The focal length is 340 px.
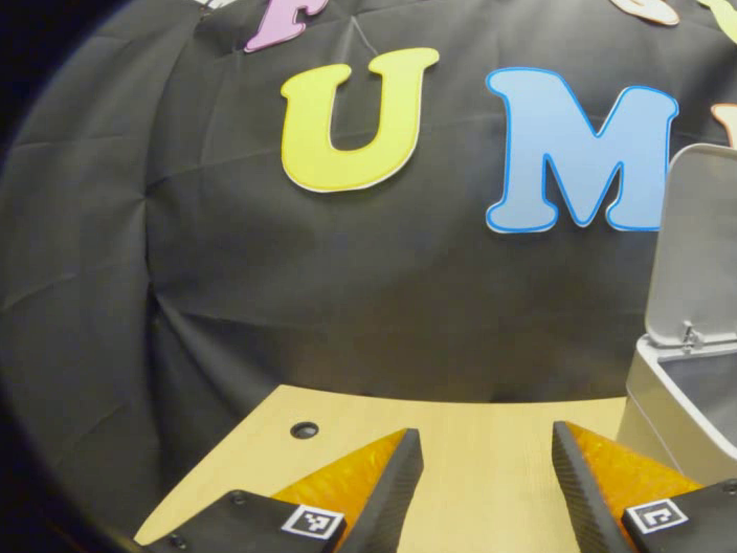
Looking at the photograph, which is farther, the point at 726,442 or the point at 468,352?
the point at 468,352

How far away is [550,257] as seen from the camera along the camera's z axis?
503 millimetres

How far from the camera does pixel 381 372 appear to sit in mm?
665

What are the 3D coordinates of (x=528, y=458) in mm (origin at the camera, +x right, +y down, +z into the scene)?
(232, 339, 422)

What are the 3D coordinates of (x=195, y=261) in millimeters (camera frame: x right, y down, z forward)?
(-457, -45, 785)

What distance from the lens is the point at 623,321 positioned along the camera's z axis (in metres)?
0.473

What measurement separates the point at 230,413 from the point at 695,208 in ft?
3.701

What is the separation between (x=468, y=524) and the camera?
1.022 feet

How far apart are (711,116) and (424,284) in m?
0.713

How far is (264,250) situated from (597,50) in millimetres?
814

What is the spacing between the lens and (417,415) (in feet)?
2.003

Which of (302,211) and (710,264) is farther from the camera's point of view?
(302,211)

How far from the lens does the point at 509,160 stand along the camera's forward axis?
49.3 cm

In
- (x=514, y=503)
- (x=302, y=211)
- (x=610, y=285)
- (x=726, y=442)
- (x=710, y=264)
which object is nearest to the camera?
(x=726, y=442)

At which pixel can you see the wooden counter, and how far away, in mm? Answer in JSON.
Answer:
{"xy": [482, 514], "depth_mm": 323}

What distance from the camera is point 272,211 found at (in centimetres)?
67.2

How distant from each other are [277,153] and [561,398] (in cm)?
81.6

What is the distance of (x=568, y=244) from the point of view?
1.597 ft
